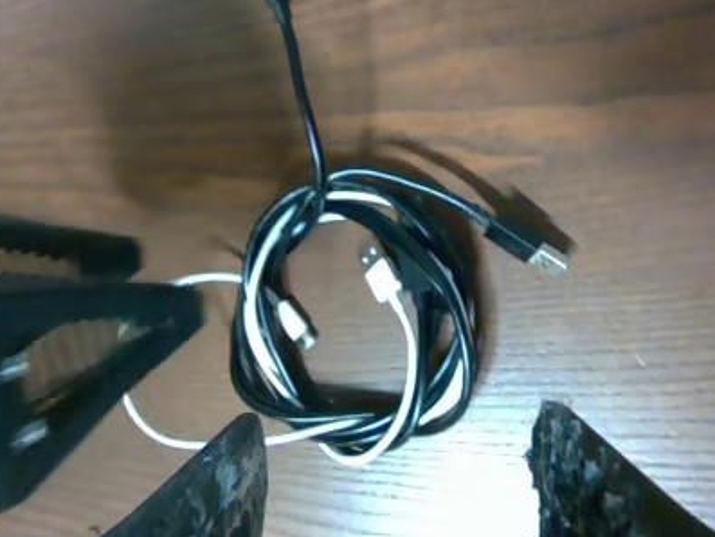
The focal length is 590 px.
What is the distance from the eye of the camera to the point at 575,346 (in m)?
0.225

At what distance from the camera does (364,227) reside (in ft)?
0.855

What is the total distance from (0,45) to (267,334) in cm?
25.4

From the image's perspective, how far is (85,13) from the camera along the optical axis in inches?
12.88

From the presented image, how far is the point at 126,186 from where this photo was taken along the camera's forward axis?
317mm

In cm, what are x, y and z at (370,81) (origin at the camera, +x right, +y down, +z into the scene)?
(0.6, -8.3, 25.8)

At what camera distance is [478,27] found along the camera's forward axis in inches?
9.37

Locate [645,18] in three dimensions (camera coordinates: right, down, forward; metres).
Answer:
(0.108, -0.094, 0.212)

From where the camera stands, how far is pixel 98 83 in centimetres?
32.5

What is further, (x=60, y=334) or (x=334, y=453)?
(x=334, y=453)

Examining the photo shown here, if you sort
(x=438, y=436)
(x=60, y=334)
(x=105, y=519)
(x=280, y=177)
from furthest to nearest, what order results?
(x=105, y=519)
(x=280, y=177)
(x=438, y=436)
(x=60, y=334)

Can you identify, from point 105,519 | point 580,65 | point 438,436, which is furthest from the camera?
point 105,519

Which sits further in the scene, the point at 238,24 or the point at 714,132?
the point at 238,24

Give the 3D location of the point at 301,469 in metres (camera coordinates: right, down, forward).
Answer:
(-0.026, 0.094, 0.277)

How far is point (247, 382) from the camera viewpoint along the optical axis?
27.5 centimetres

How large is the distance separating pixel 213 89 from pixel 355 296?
5.02 inches

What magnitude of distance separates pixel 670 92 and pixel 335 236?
147 mm

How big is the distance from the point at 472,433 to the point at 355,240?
97 mm

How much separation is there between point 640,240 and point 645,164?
0.093 ft

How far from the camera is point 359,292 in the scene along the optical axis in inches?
10.34

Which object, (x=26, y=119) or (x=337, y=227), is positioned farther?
(x=26, y=119)

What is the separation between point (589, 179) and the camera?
0.726 ft

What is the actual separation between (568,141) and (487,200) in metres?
0.039
